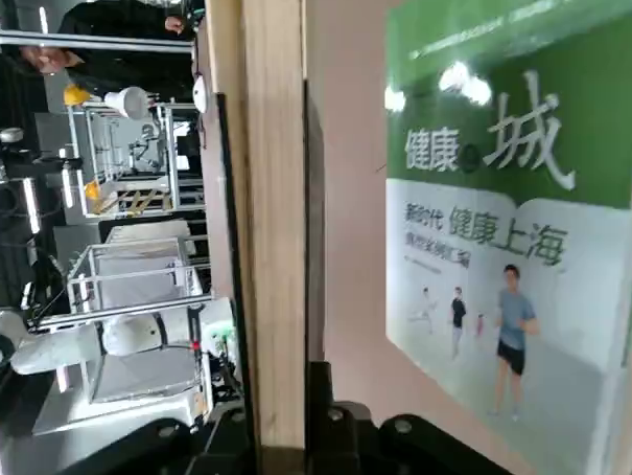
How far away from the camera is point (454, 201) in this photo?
22.9 cm

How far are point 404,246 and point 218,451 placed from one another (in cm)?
21.3

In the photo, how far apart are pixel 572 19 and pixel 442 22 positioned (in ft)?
0.275

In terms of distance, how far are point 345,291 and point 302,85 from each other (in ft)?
1.391

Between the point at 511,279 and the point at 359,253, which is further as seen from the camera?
the point at 359,253

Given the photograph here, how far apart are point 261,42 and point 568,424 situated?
19.5 cm

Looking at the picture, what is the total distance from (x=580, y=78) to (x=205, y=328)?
130.0 centimetres

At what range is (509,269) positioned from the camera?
196mm

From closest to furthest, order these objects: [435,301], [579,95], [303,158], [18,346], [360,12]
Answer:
1. [303,158]
2. [579,95]
3. [435,301]
4. [360,12]
5. [18,346]

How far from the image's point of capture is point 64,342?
1.155 m

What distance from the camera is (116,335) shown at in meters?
1.179

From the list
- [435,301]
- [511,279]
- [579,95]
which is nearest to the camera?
[579,95]

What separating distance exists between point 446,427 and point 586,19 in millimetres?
290

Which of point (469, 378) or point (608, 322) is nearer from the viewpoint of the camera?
point (608, 322)

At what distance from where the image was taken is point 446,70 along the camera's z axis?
0.733 feet

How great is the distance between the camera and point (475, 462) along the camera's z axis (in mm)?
88

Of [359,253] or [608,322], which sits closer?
[608,322]

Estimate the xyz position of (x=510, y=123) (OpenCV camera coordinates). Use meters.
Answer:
(0.091, -0.053, 0.186)

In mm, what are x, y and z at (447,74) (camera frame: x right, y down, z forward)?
(73, -91, 223)

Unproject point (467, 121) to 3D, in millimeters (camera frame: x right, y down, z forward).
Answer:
(81, -61, 213)

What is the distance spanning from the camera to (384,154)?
372mm

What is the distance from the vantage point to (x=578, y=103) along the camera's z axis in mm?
153

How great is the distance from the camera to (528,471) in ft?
0.805
